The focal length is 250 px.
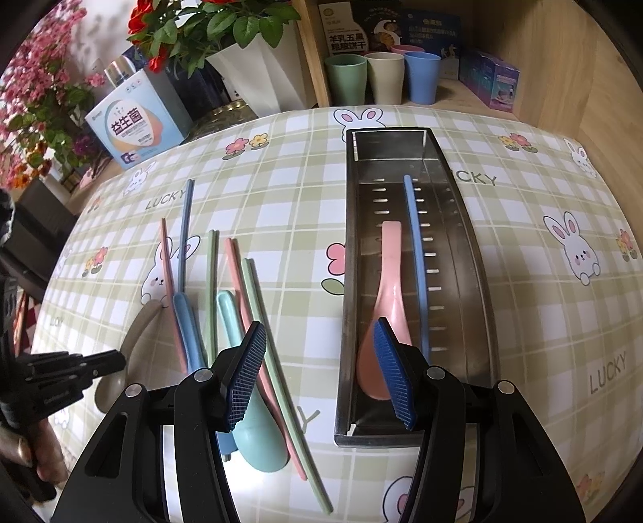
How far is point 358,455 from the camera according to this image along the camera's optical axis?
133 millimetres

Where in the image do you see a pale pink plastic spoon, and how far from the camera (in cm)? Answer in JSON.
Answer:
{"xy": [388, 282], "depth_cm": 17.4}

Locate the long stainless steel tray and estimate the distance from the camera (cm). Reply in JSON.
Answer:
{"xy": [474, 282], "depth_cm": 14.3}

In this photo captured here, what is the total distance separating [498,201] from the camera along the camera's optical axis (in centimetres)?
20.9

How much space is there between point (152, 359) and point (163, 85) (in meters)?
0.580

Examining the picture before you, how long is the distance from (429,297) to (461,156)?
0.661 ft

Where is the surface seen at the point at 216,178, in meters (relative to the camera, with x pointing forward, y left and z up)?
(0.318, 0.143, 0.127)

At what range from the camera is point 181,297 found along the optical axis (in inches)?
8.24

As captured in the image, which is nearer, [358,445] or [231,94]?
[358,445]

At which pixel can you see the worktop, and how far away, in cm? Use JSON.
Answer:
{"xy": [281, 169], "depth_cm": 29.4}

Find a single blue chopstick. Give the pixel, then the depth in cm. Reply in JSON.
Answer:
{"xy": [416, 258], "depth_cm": 19.5}

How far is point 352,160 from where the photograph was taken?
218mm

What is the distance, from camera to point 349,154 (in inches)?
8.77

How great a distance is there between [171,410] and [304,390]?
0.118 meters

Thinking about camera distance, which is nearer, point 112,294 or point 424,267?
point 424,267

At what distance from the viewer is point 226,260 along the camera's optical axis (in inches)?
9.35

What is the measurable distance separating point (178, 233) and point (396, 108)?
370mm

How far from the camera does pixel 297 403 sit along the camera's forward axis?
16.0 cm

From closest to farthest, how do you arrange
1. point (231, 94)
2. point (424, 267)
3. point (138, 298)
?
1. point (424, 267)
2. point (138, 298)
3. point (231, 94)

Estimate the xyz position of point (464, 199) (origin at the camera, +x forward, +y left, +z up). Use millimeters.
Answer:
(219, -153, 70)

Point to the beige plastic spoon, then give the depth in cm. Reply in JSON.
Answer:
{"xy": [133, 330], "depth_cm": 20.0}

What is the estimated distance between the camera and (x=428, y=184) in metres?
0.238
